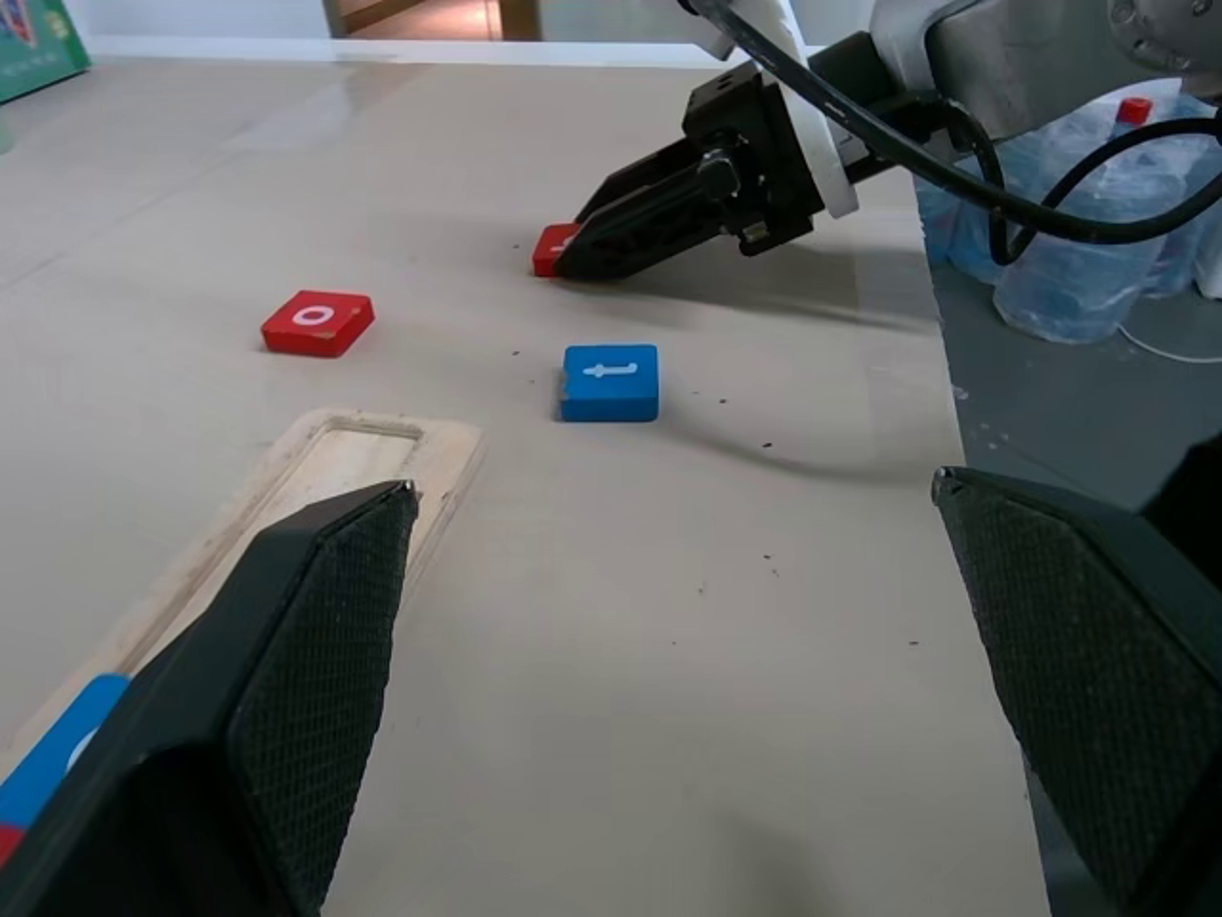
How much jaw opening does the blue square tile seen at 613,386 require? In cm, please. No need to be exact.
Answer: 3
